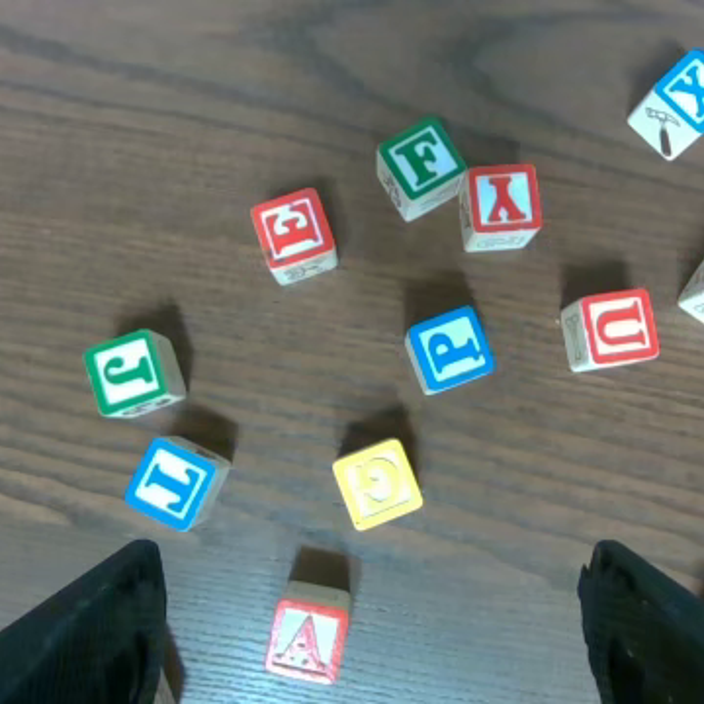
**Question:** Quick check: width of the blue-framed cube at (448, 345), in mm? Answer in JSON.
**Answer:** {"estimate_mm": 32}

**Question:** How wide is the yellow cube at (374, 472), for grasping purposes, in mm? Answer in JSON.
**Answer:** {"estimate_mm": 29}

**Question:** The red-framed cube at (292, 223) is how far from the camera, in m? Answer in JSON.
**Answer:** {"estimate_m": 0.275}

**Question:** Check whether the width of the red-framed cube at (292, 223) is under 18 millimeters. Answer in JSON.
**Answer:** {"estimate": false}

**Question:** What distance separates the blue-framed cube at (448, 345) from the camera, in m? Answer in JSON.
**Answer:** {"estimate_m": 0.269}

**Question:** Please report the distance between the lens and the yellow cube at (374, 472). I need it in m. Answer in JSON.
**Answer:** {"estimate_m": 0.263}

